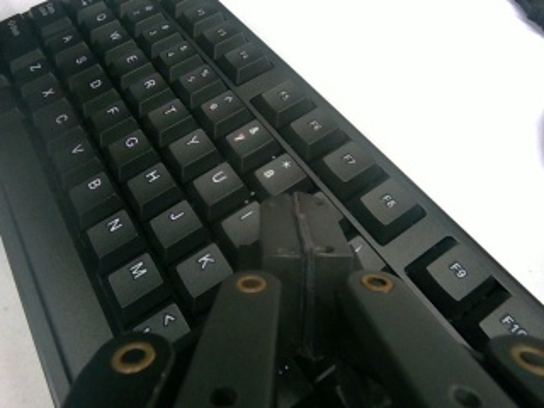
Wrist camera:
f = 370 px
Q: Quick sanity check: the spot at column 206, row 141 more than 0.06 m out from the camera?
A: Yes
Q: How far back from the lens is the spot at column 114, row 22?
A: 0.170 m
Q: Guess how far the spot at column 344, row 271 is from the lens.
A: 0.074 m
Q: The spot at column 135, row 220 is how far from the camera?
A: 0.124 m
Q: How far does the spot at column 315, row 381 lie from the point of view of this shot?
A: 0.095 m
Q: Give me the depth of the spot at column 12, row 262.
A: 0.121 m
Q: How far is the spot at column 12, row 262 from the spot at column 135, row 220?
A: 0.044 m
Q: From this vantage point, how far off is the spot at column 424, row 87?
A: 0.171 m
